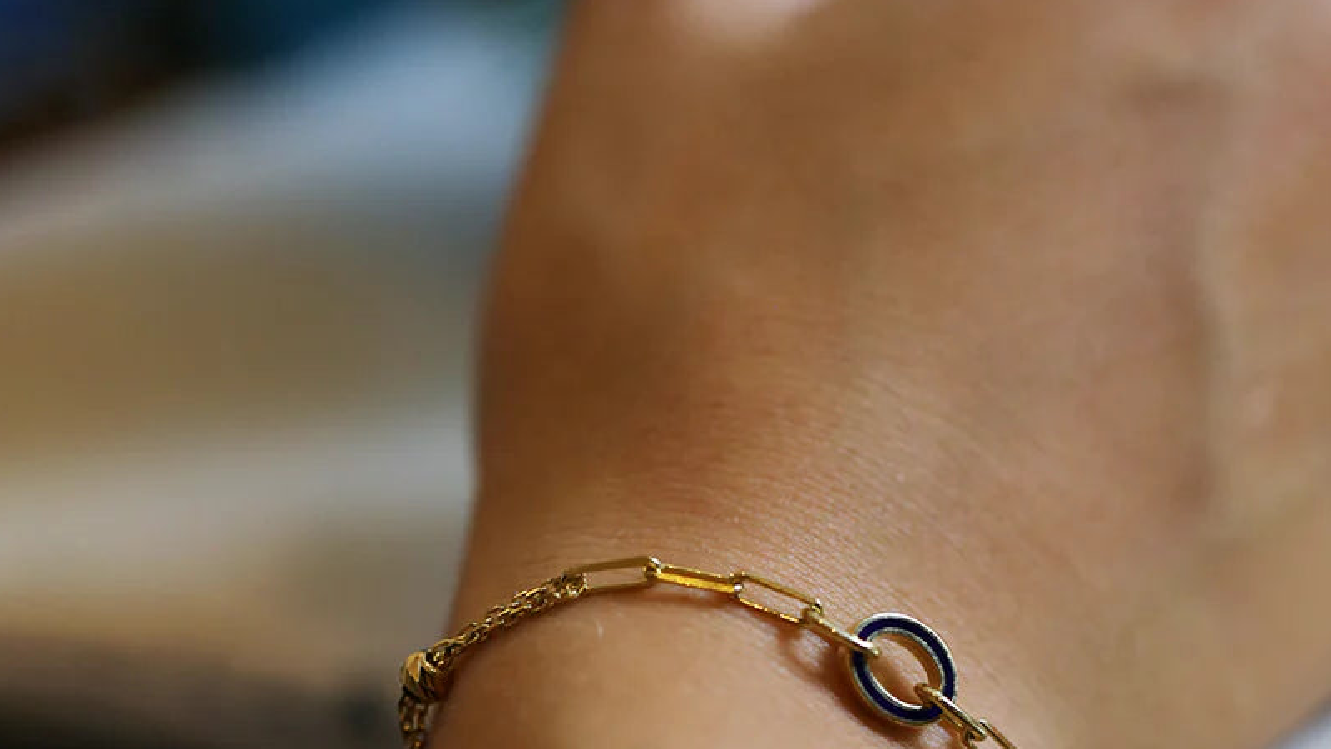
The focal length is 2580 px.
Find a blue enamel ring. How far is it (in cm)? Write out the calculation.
Location: (912, 639)
Edges: (880, 615), (925, 726)
Size in the image = sqrt((925 - 880)^2 + (726 - 615)^2) = 120 px
Actual size: about 1.1 cm
Distance from the camera = focal length * actual size / size in the image = 2580 * 1.1 / 120 = 23.7 cm
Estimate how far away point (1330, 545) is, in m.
0.264
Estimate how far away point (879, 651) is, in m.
0.225
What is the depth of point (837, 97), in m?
0.253
